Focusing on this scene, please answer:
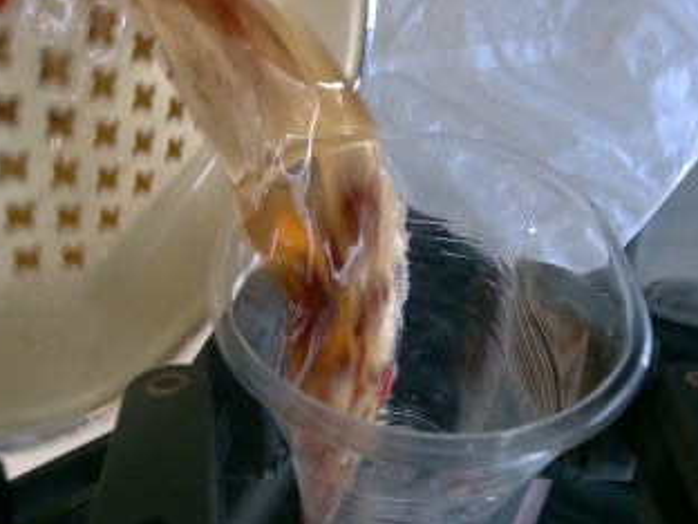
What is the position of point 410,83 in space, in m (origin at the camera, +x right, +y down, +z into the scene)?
(0.031, -0.089, 0.243)

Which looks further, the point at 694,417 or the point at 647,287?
the point at 647,287

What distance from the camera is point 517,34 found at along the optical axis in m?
0.204

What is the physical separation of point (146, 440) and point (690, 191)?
0.399m

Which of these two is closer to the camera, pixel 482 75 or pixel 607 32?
pixel 607 32

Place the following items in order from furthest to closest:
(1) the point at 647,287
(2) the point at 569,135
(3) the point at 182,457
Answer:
(1) the point at 647,287
(2) the point at 569,135
(3) the point at 182,457

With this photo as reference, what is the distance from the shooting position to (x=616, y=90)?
194 mm

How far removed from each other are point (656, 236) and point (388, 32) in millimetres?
246

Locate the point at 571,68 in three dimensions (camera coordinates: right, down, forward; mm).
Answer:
(93, -81, 199)

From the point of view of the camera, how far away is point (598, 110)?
200 mm

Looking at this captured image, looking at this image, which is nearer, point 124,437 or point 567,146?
point 124,437

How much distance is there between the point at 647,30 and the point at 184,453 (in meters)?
0.213

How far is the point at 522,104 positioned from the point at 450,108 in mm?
38

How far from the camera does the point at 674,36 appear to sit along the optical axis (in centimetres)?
17.9

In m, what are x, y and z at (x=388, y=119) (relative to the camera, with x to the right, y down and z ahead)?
(0.022, -0.078, 0.266)

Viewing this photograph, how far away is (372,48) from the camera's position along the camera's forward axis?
242 millimetres

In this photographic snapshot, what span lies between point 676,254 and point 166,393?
0.355m

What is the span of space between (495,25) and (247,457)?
20.0 cm

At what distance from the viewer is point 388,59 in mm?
242

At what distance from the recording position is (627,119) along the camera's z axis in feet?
0.644

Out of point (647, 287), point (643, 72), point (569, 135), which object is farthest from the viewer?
point (647, 287)

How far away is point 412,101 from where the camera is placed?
0.249 meters

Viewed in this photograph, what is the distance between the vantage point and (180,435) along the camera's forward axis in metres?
0.062
